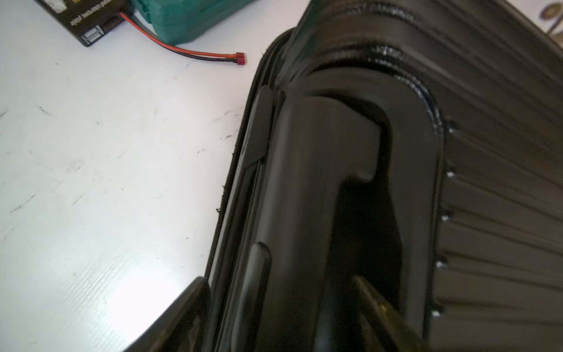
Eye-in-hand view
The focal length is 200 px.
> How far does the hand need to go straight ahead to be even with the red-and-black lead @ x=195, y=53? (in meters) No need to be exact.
~0.22 m
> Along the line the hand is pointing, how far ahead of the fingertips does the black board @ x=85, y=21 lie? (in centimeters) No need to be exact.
~18 cm
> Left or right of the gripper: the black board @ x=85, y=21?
left
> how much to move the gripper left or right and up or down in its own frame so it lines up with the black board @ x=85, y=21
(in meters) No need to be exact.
0.20 m left; 0.13 m up
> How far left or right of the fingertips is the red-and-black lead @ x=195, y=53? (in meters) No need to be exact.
0.11 m left
